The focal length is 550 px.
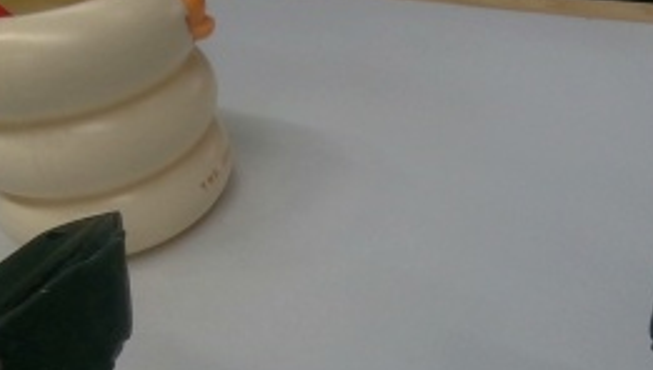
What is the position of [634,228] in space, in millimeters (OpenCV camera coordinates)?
(122, 17, 212)

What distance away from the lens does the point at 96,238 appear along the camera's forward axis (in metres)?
0.077

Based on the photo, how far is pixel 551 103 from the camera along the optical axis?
11.52 inches

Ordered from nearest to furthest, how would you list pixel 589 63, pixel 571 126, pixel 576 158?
pixel 576 158, pixel 571 126, pixel 589 63

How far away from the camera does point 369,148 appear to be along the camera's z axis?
0.892 ft

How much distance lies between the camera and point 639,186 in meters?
0.232

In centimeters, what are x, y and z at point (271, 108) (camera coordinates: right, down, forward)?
(-3.1, -4.3, 31.2)

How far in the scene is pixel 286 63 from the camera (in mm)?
357

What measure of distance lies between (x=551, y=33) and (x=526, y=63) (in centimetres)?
5.2

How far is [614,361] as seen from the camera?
6.56 inches

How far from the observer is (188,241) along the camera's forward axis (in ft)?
0.745

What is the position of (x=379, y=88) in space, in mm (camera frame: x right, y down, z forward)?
(31, -56, 320)

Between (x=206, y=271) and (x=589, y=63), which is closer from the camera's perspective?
(x=206, y=271)

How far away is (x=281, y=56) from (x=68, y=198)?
8.00 inches

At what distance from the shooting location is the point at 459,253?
209mm

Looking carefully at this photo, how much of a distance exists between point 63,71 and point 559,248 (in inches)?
7.24

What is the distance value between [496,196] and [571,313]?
6.6cm

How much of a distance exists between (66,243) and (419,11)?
15.07 inches

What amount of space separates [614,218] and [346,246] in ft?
0.357

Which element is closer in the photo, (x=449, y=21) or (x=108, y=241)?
(x=108, y=241)

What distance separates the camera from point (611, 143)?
0.849ft

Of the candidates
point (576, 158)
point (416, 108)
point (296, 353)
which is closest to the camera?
point (296, 353)
